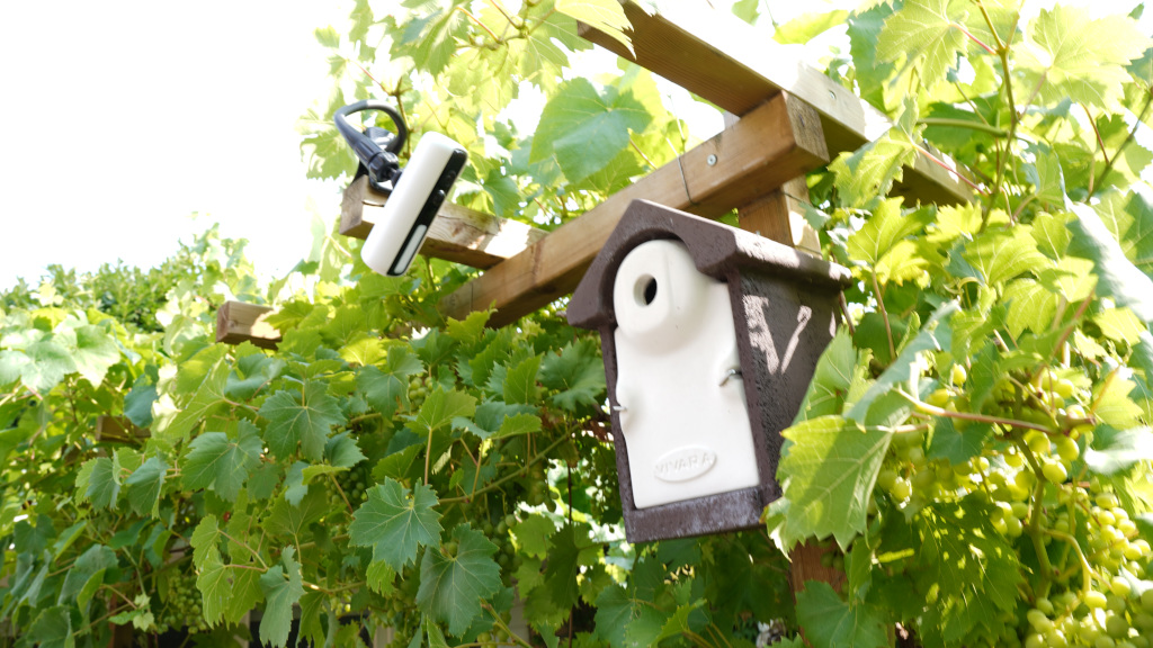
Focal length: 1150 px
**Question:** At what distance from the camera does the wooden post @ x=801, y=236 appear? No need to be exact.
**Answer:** The camera is 108 cm from the wooden post @ x=801, y=236.

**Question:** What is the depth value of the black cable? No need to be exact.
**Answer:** Depth: 131 cm.

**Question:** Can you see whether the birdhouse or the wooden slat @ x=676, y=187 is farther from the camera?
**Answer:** The wooden slat is further.

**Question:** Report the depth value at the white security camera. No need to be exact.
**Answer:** The camera is 124 cm from the white security camera.

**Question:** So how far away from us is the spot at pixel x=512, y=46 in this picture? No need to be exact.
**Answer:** 102 cm or so.

